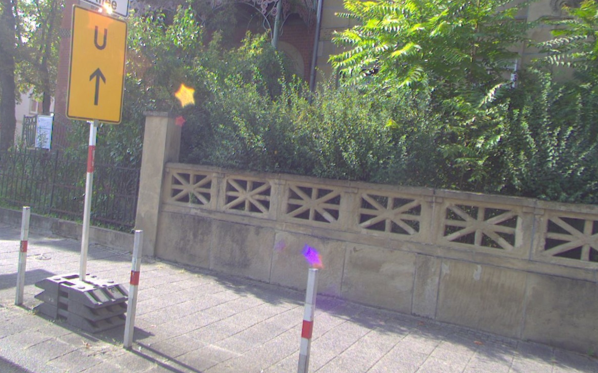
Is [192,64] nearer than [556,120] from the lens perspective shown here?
No

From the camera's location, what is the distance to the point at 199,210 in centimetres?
686

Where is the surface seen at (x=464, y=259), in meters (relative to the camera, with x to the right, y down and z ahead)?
(1.71, 0.74, 5.59)

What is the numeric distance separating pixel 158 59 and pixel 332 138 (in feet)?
9.99

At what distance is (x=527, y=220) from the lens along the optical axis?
543 cm

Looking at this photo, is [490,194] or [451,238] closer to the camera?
[490,194]

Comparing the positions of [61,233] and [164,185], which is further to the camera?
[61,233]

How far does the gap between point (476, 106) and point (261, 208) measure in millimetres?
2885

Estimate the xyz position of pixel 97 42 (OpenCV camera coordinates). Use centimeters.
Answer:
(-172, -119, 410)

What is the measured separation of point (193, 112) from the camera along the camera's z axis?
7.74 meters

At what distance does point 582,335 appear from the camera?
5197 millimetres

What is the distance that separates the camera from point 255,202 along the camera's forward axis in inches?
259

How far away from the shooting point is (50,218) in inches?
313

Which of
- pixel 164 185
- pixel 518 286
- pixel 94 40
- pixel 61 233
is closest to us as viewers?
pixel 94 40

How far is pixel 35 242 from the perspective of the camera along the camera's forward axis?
725 centimetres

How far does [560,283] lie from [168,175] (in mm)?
4889

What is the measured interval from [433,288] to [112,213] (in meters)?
4.89

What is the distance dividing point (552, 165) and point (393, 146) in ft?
4.98

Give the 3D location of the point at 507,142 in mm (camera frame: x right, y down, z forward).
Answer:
(2090, -429, 5497)

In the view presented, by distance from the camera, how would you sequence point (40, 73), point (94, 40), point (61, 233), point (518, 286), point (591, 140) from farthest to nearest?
1. point (40, 73)
2. point (61, 233)
3. point (591, 140)
4. point (518, 286)
5. point (94, 40)

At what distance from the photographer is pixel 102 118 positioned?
4194mm

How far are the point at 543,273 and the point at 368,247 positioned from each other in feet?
5.66

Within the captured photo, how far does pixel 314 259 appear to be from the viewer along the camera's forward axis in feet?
20.4
